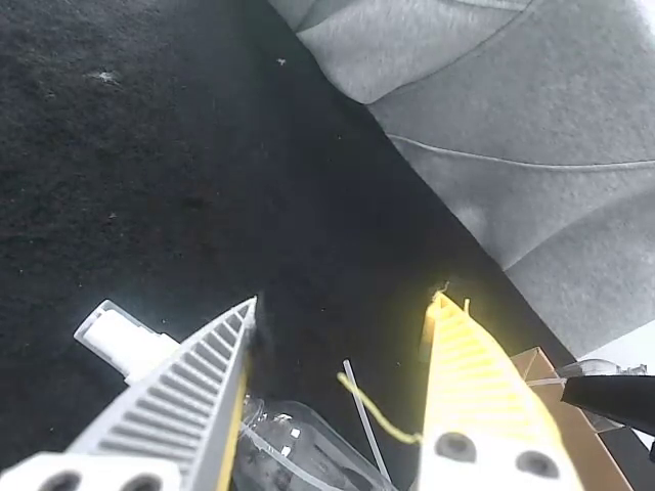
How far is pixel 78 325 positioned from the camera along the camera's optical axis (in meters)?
0.181

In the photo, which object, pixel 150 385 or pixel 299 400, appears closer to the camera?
pixel 150 385

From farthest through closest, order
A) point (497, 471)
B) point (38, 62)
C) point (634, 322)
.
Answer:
point (634, 322), point (38, 62), point (497, 471)

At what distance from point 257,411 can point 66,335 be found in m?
0.078

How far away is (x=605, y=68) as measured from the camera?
0.308 meters

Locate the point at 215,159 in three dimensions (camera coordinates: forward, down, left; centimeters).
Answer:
(27.5, -4.8, 6.0)

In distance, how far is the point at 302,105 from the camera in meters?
0.366

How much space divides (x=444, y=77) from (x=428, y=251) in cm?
14.1

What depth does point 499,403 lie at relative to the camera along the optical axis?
86 mm

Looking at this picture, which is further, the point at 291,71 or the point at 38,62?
the point at 291,71

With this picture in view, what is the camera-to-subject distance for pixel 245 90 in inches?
12.89

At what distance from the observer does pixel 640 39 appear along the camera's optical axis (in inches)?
11.25

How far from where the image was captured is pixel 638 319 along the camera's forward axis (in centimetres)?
46.4

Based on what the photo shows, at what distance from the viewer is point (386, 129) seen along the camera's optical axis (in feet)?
1.437

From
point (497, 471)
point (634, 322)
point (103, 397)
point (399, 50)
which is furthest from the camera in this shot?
point (634, 322)

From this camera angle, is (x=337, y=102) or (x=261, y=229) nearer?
(x=261, y=229)

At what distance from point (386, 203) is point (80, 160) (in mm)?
234

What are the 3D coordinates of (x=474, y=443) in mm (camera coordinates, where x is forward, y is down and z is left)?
(77, 33, -26)

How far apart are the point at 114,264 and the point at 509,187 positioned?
0.334 meters

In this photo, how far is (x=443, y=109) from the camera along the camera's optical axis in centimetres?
39.4

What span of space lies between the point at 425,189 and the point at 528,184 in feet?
0.290

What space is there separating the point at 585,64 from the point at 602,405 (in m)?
0.227

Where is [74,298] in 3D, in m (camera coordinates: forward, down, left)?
(0.185, 0.023, 0.096)
